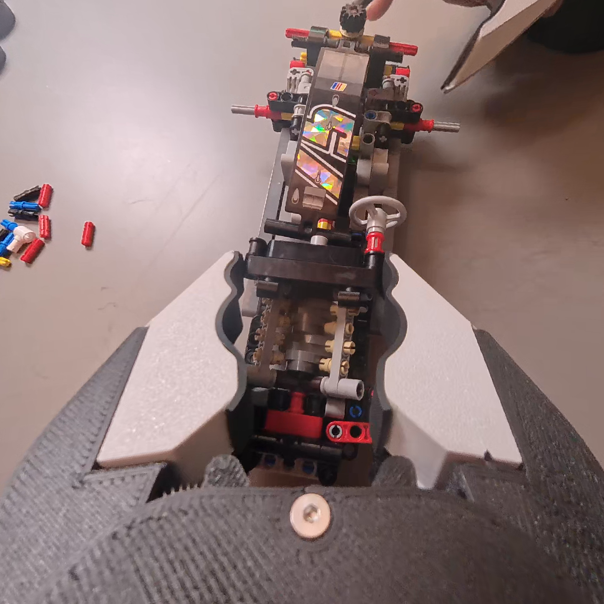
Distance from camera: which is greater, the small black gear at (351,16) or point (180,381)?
The small black gear at (351,16), I'd say.
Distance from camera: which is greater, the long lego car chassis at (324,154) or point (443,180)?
Point (443,180), I'd say.
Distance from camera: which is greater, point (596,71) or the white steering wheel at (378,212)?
Point (596,71), I'd say.
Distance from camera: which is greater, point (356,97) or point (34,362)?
Point (34,362), I'd say.
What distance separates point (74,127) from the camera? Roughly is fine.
It's 24 cm away.
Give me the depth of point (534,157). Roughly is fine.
Close to 22 cm.
